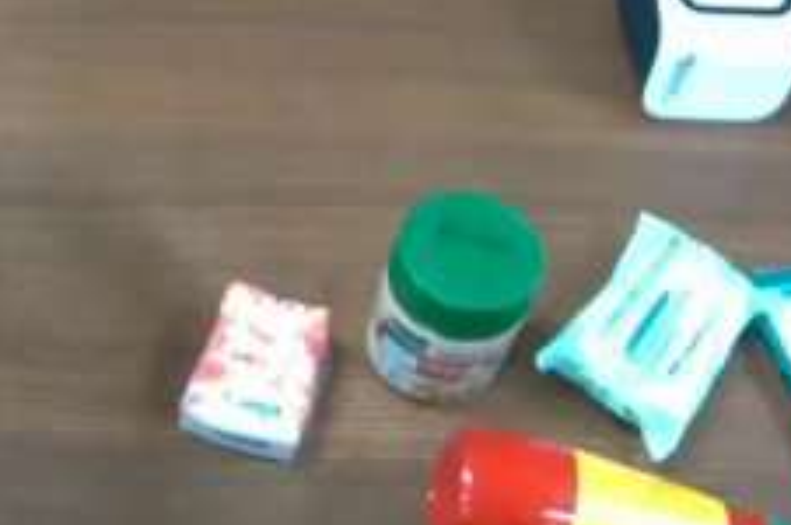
If a gradient fades the image to black at its top edge, which of the pale pouch or the red sauce bottle at column 551, row 519 would be dimmed more? The pale pouch.
Does a band rising from the image's bottom edge touch the green-lidded jar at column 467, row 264 before it touches the pale pouch? No.
A graduated filter darkens the photo progressively toward its bottom edge. Which of the red sauce bottle at column 551, row 519 or the green-lidded jar gets darkened more? The red sauce bottle.
To grab the green-lidded jar from the side while staying clear of the pale pouch, approach from its right or left side, camera's view? Left.
If a person has spotted the pale pouch, is looking leftward in the picture the right advice for finding the green-lidded jar? Yes.
Would a person facing the camera need to reach to their left to get the red sauce bottle at column 551, row 519? Yes.
